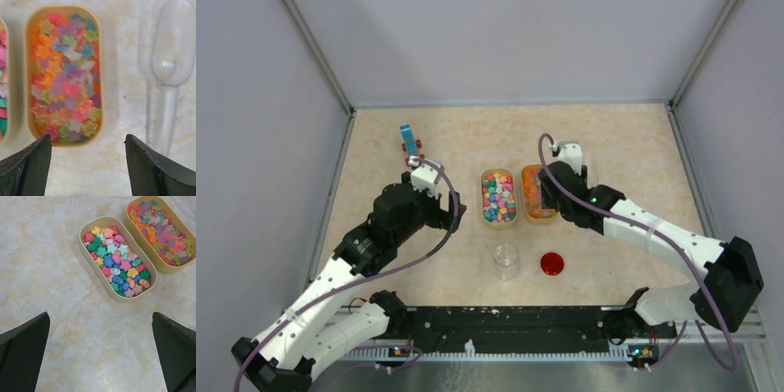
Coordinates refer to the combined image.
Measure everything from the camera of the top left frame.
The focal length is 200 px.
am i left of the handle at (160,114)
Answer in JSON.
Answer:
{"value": true}
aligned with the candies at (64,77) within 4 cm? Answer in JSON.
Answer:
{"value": false}
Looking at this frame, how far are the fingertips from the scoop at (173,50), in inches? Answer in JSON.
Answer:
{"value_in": 9.4}
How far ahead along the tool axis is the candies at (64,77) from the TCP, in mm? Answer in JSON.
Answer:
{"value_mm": 130}
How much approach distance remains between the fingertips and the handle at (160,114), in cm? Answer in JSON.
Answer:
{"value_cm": 11.4}
